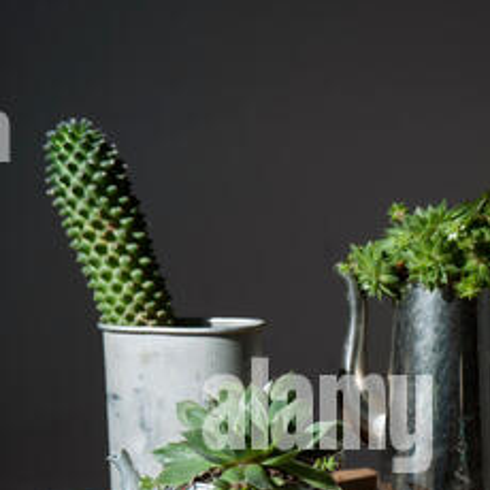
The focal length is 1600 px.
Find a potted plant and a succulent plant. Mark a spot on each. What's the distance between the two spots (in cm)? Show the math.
Potted plant: pixel (135, 299), depth ≈ 123.2 cm
Succulent plant: pixel (446, 252), depth ≈ 117.4 cm
Offset across the image ≈ 23.7 cm
Depth offset = 123.2 − 117.4 = 5.8 cm
Total distance = √(offset across the image² + depth offset²) = √(23.7² + 5.8²) = 24.4 cm
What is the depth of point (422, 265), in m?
1.176
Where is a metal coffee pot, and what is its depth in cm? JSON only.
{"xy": [454, 405], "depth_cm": 119.6}
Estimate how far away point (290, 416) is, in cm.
105.7
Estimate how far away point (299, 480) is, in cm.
106.3
